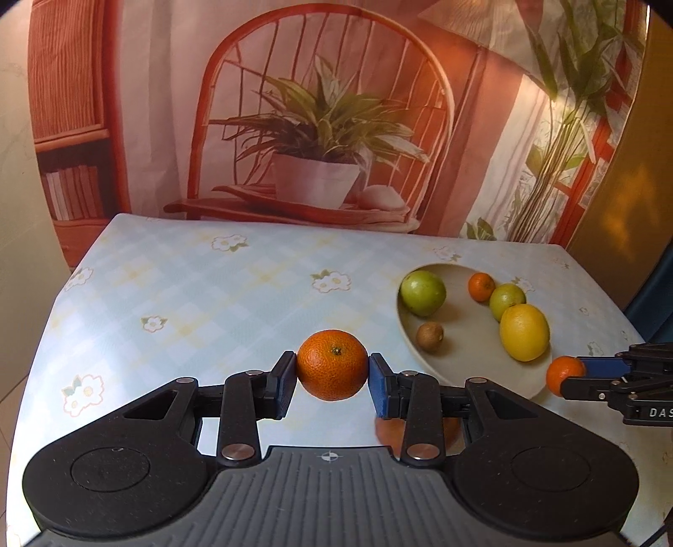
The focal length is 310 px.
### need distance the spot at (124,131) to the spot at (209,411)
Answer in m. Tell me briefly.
The spot at (124,131) and the spot at (209,411) sit about 0.480 m from each other.

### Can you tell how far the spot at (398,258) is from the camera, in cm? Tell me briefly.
From where the picture was taken, the spot at (398,258) is about 41.4 cm away.

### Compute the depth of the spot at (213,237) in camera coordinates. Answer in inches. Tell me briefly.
The spot at (213,237) lies at roughly 15.0 in from the camera.

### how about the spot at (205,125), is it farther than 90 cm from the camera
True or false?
False

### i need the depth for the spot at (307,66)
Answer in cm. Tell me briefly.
From the lens, the spot at (307,66) is about 36.5 cm away.

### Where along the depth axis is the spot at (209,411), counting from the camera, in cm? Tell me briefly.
The spot at (209,411) appears at a camera distance of 9.2 cm.

